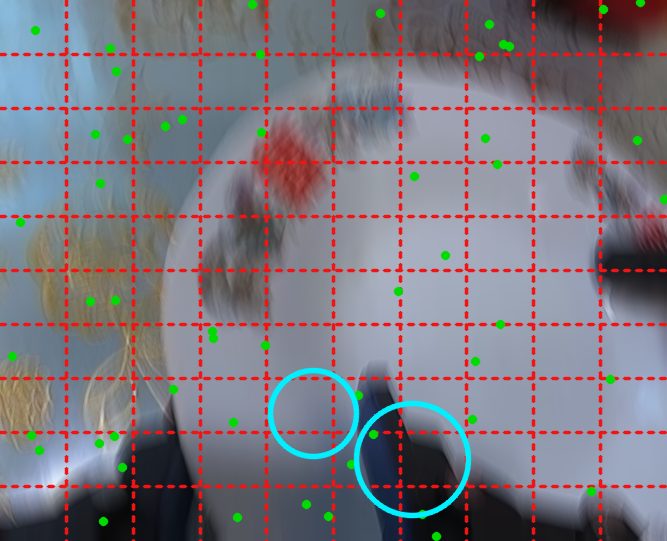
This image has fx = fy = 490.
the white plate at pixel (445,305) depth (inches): 6.0
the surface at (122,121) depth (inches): 7.0
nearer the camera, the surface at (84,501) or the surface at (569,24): surface at (84,501)
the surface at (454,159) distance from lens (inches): 6.5
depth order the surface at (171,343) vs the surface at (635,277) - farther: surface at (635,277)
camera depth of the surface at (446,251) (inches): 6.3
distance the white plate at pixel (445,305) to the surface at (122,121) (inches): 5.6
